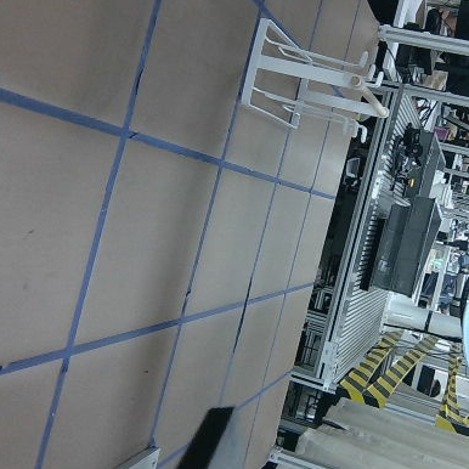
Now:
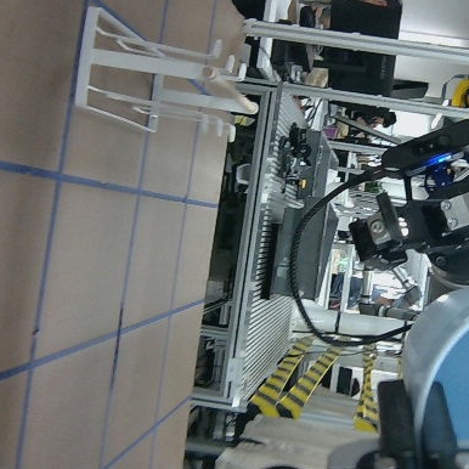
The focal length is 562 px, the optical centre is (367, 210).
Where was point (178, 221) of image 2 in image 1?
[302, 209]
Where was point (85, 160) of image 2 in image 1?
[241, 151]
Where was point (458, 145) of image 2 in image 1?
moved
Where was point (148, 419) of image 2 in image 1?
[258, 383]
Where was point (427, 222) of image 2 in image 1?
moved
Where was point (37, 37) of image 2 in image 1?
[220, 45]
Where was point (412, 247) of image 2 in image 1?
moved
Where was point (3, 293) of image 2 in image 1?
[170, 258]
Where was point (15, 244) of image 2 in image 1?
[183, 219]
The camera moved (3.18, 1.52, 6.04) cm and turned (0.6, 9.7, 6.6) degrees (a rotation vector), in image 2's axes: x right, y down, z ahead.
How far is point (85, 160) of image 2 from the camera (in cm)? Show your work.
Same point in image 1: (241, 151)
Lens distortion: small
Without the rotation = (241, 151) rotated by (-0.6, -9.7, -6.6) degrees = (130, 175)
Shift in x = 130 - 85 = 45 px
Pixels from centre = 130 - 367 = -237 px
Depth = (focal length · move right - pixels from centre · move ahead) / shift = (562 · 3.18 - (-237) · 6.04) / 45 = (1787.16 - (-1431.48)) / 45 = 3218.64 / 45 = 71.5 cm
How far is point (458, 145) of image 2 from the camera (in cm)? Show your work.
Same point in image 1: it moved, so can't triangulate
Depth by eye ≈ 48.2 cm
